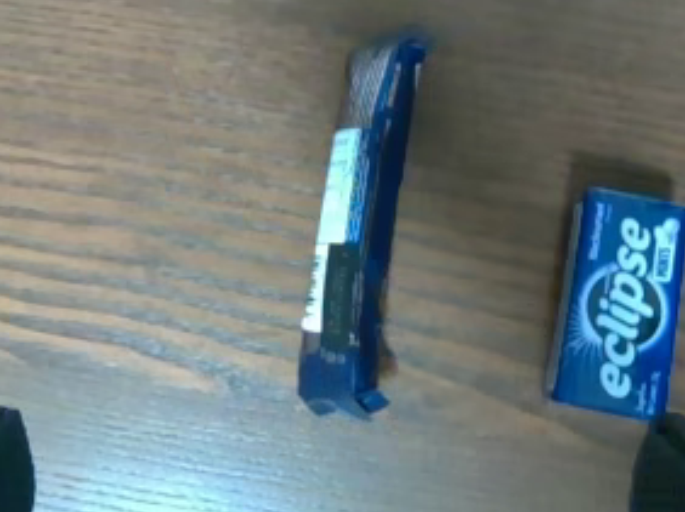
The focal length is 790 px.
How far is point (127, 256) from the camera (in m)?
0.299
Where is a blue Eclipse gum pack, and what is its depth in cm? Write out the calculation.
Pixel: (615, 333)
Edge pixels: (602, 412), (640, 197)
Apparent size = sqrt((640 - 602)^2 + (412 - 197)^2) = 218 px
True size ≈ 7.6 cm
Depth = focal length * true size / apparent size = 790 * 7.6 / 218 = 27.5 cm
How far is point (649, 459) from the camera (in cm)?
9.1
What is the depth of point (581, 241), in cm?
28.0
